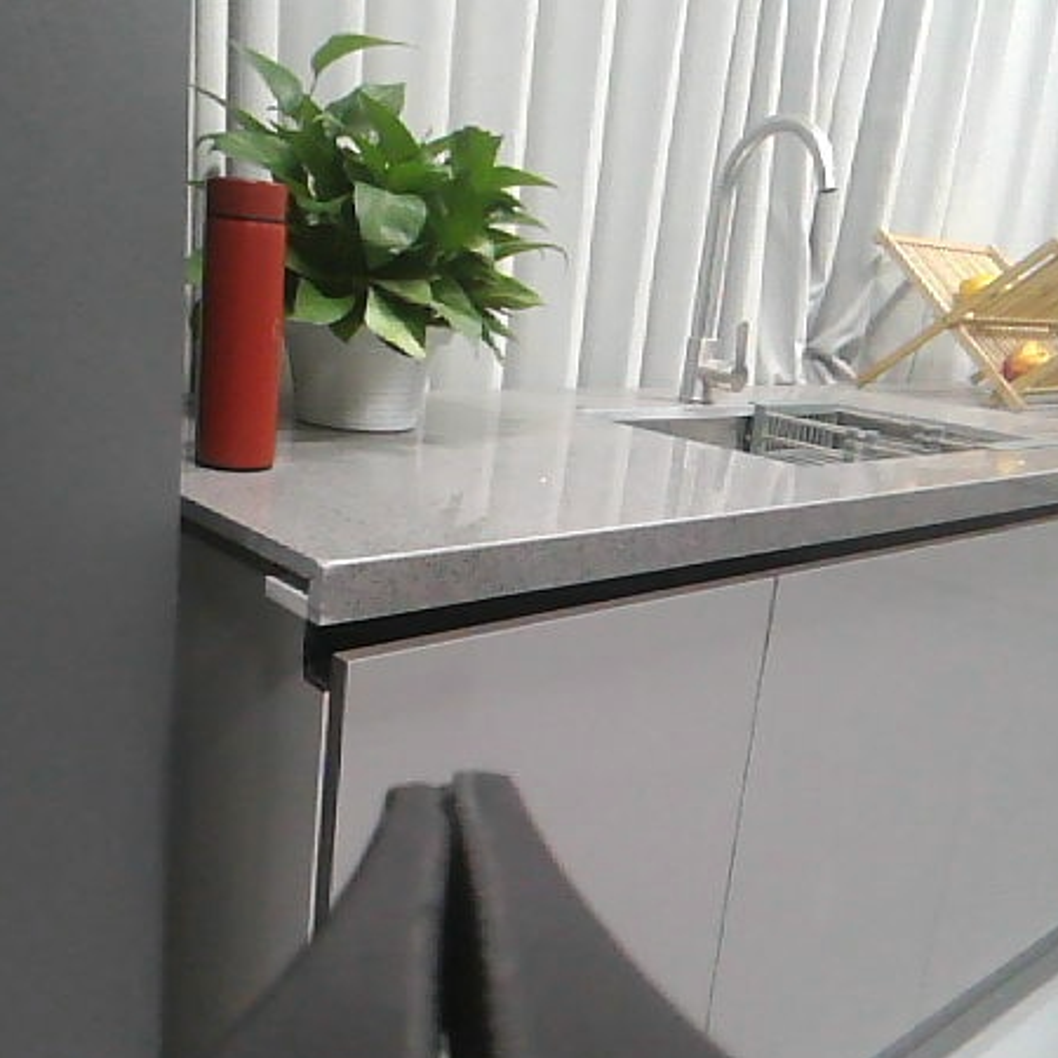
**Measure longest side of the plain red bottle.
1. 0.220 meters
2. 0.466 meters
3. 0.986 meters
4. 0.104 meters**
1. 0.220 meters

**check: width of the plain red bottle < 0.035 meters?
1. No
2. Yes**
1. No

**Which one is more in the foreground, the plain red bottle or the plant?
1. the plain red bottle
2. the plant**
1. the plain red bottle

